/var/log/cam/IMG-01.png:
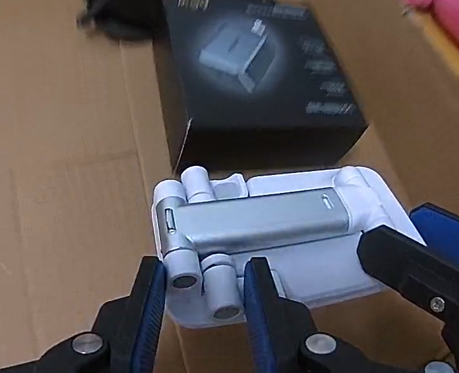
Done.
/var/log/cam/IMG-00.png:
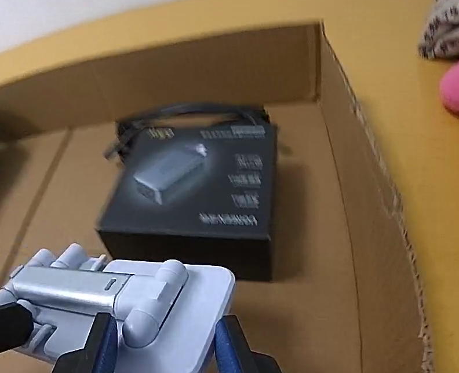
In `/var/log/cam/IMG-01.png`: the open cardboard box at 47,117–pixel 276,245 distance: 14.8 cm
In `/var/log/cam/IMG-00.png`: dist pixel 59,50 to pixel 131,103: 44.3 cm
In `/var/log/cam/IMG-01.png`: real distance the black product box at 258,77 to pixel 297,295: 11.2 cm
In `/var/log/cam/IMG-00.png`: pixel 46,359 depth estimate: 12.3 cm
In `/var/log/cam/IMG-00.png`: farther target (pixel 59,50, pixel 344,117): pixel 59,50
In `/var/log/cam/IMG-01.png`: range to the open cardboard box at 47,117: 20.3 cm
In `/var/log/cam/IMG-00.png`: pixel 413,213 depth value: 24.4 cm
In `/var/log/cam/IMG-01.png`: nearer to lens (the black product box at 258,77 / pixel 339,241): pixel 339,241
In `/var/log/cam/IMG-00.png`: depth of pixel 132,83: 33.2 cm
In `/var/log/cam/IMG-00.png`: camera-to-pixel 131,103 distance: 34.8 cm
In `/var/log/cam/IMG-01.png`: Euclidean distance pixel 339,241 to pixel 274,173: 8.9 cm
